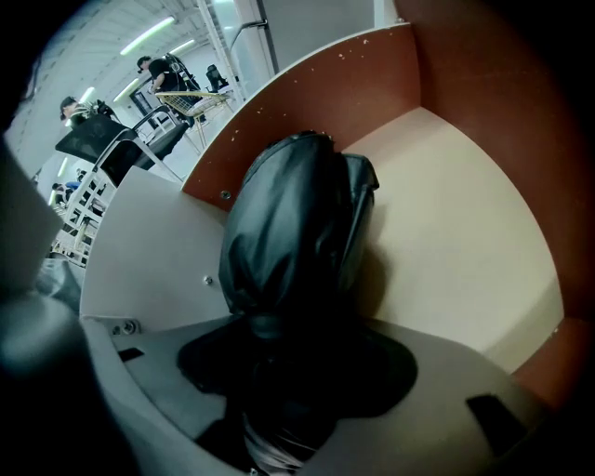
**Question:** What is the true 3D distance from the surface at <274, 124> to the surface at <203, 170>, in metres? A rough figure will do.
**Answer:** around 0.07 metres

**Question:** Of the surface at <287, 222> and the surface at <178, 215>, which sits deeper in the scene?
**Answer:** the surface at <178, 215>

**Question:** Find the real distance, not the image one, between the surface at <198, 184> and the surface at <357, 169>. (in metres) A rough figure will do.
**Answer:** around 0.14 metres

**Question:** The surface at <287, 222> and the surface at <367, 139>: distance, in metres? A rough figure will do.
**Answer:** around 0.12 metres

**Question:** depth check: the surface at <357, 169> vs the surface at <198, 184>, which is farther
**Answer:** the surface at <198, 184>

